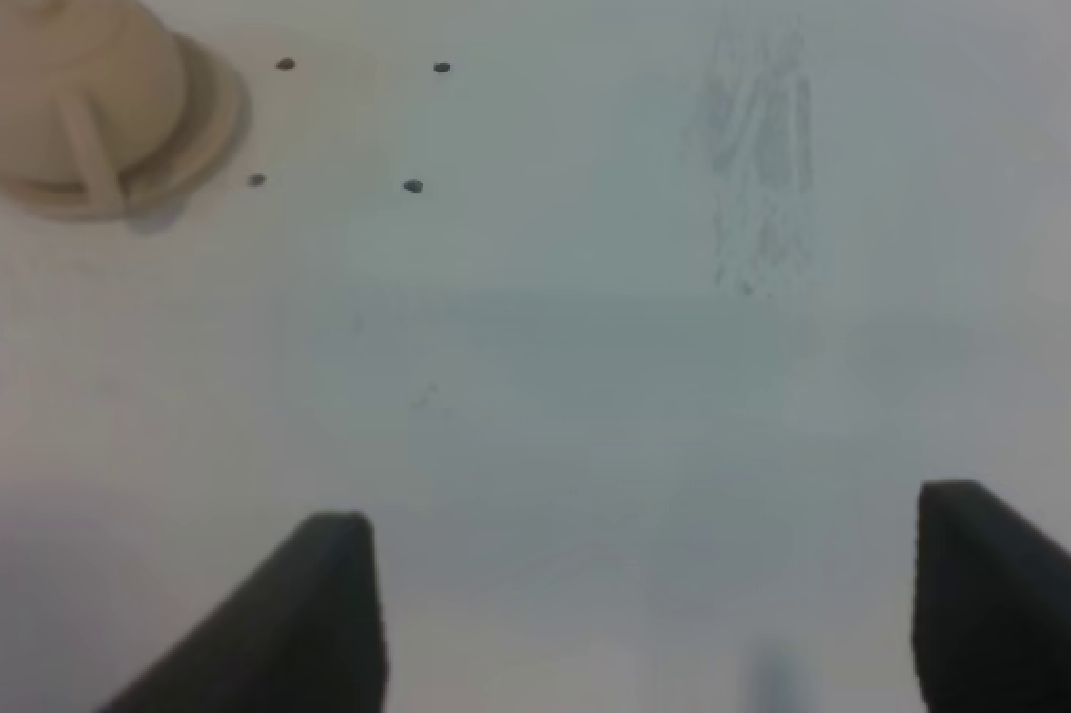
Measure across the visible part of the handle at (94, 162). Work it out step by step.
True size ≈ 5.3 cm
Endpoints: (70, 92), (113, 217)
Size in the image = √((113 − 70)² + (217 − 92)²) = 132 px
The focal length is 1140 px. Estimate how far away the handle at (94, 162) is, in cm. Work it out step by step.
Distance from the camera = focal length × true size / size in the image = 1140 × 5.3 / 132 = 45.8 cm
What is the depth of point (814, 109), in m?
0.498
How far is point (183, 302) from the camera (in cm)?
44.7
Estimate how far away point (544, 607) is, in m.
0.365
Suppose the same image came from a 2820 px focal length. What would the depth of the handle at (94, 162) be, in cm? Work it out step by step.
Distance from the camera = focal length × true size / size in the image = 2820 × 5.3 / 132 = 113.2 cm
